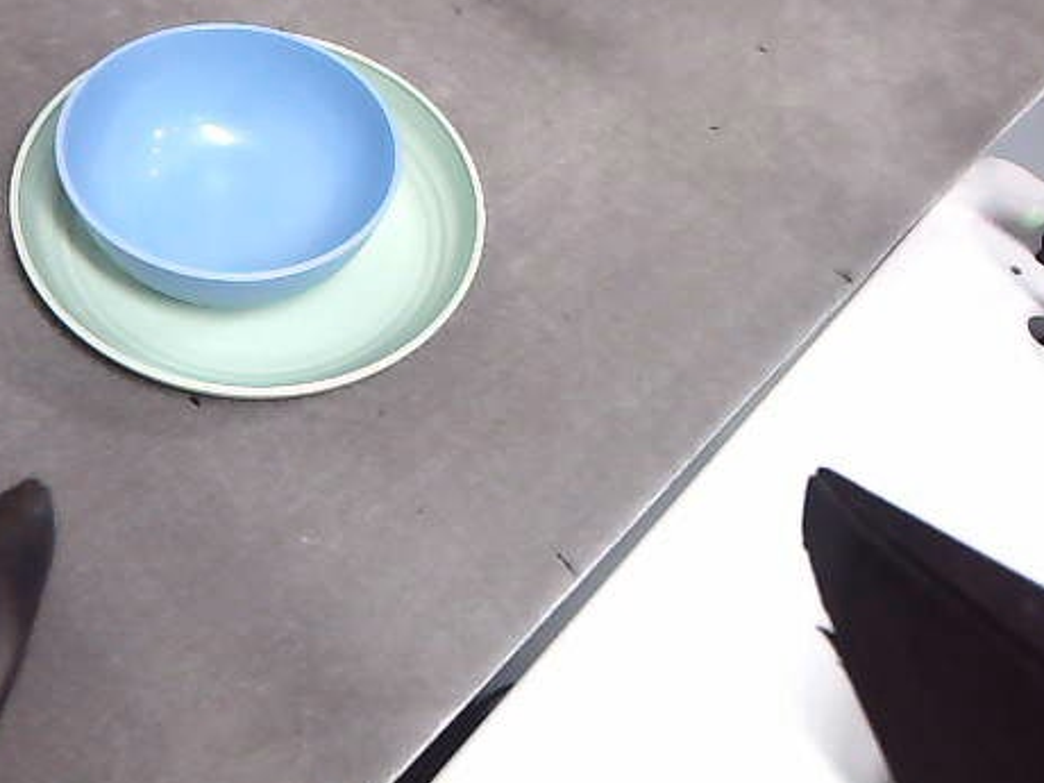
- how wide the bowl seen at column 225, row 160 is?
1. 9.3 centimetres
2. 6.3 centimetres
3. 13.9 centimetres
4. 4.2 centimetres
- 3
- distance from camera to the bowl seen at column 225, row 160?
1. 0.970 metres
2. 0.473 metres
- 2
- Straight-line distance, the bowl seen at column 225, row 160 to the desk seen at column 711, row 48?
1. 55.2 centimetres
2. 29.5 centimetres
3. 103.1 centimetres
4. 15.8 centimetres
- 2
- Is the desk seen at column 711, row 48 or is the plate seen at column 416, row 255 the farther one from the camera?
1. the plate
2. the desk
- 2
